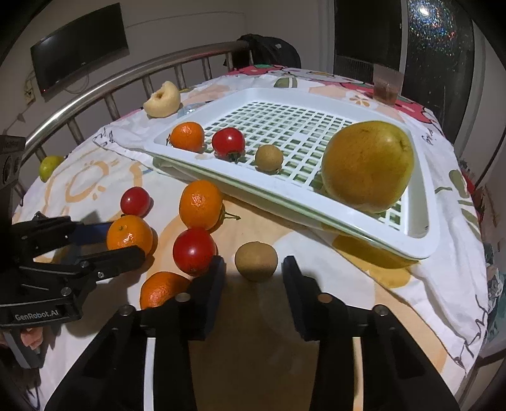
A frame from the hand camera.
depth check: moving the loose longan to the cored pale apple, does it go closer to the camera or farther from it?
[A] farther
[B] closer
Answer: [A]
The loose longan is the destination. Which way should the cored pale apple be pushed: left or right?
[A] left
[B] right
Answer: [B]
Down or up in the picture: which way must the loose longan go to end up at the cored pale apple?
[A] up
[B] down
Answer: [A]
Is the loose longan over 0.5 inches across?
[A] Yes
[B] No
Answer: [A]
